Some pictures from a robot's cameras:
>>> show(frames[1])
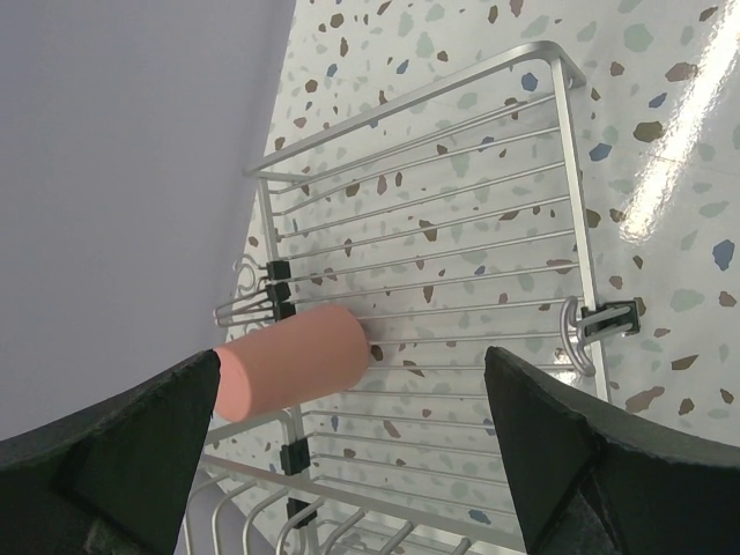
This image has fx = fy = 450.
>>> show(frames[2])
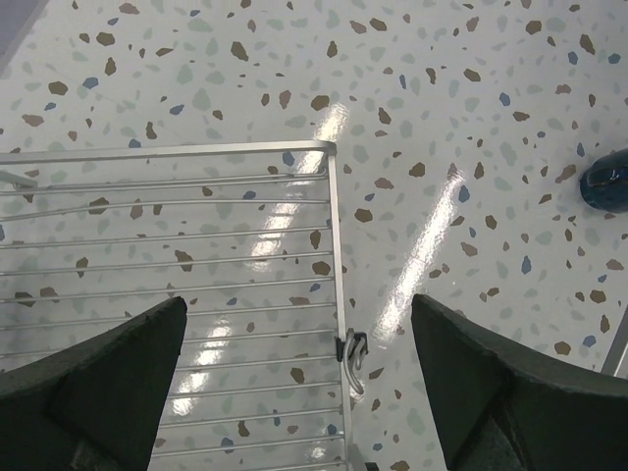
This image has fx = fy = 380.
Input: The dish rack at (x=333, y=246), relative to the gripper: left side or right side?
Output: right
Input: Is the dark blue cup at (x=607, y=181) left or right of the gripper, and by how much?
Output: right 0.30 m
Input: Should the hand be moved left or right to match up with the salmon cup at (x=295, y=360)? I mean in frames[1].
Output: left
